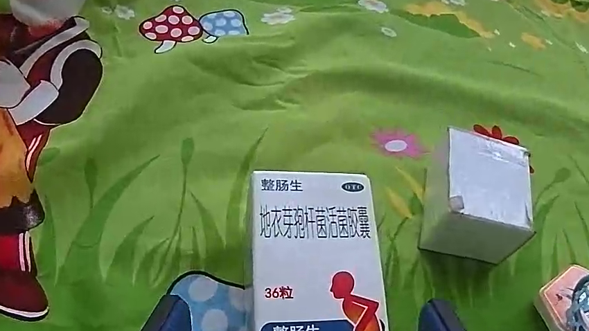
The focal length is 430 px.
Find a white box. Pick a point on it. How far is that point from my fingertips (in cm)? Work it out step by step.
Where the fingertips would meet: at (301, 302), depth ≈ 13.1 cm
White box: at (319, 303), depth ≈ 12.3 cm
Forward = object depth − fingertip depth = 12.3 − 13.1 = -0.8 cm
Right of the fingertips ≈ 0.5 cm
Down from the fingertips ≈ -0.2 cm
Straight-line distance = √(forward² + right² + down²) = √((-0.8)² + 0.5² + (-0.2)²) = 1.0 cm
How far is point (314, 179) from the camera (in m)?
0.14
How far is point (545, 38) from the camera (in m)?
0.27
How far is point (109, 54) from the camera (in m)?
0.21
